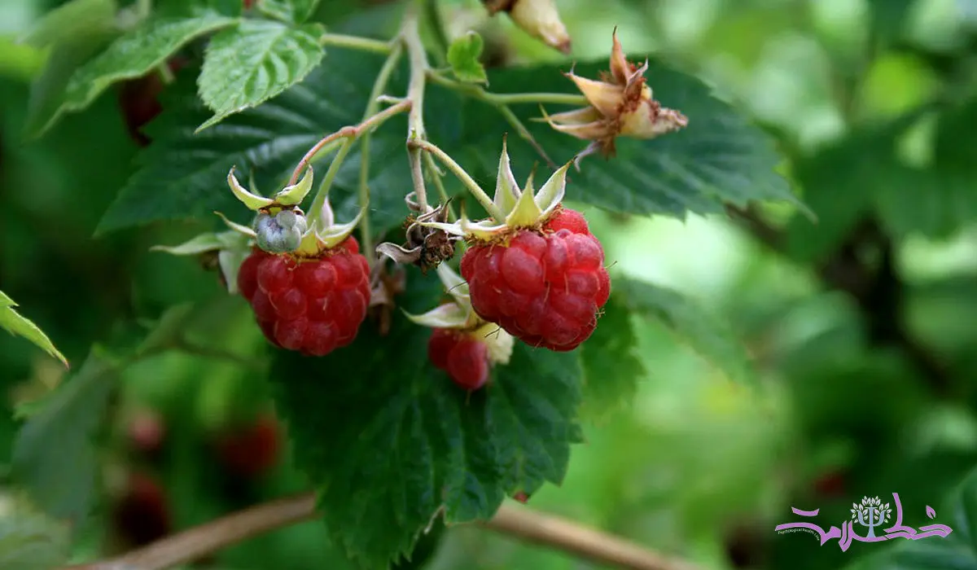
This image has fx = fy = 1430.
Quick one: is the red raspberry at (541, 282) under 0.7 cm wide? no
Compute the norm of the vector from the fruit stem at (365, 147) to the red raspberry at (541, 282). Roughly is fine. 4 cm
